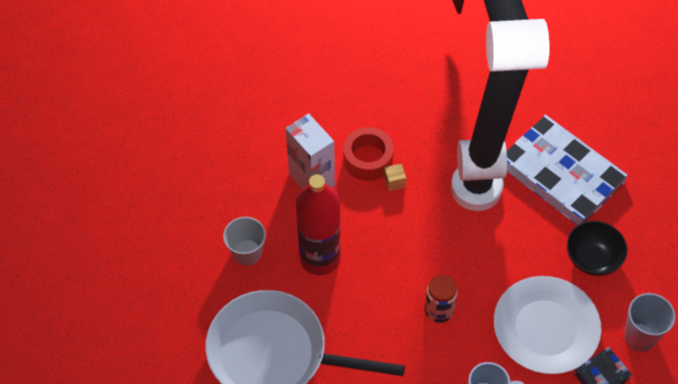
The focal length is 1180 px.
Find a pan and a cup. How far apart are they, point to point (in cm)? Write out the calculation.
Pan: pixel (273, 342), depth ≈ 242.3 cm
Cup: pixel (648, 321), depth ≈ 242.4 cm
Difference across the image ≈ 77.3 cm
Depth difference = 242.4 − 242.3 = 0.1 cm
Straight-line distance = √(difference across the image² + depth difference²) = √(77.3² + 0.1²) = 77.3 cm
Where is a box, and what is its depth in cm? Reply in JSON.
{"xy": [309, 152], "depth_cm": 245.2}
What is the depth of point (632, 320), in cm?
232.6
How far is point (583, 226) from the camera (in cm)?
251.8
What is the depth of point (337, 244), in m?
2.438
